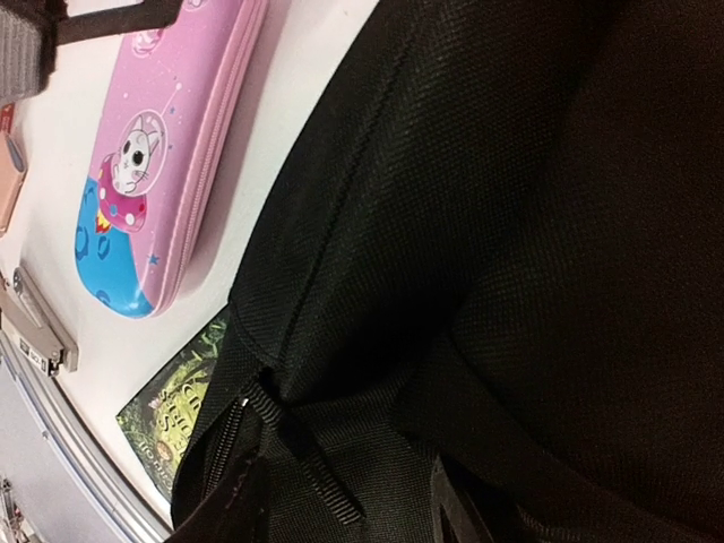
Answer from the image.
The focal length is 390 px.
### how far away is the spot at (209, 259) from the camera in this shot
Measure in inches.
Roughly 8.4 inches.

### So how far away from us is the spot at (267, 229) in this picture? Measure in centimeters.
Roughly 9.9 centimeters.

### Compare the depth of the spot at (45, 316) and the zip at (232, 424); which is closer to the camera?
The zip at (232, 424).

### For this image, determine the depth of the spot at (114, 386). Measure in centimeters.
Roughly 26.8 centimeters.

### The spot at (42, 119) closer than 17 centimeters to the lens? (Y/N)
N.

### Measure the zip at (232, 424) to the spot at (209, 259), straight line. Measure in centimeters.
Roughly 12.9 centimeters.

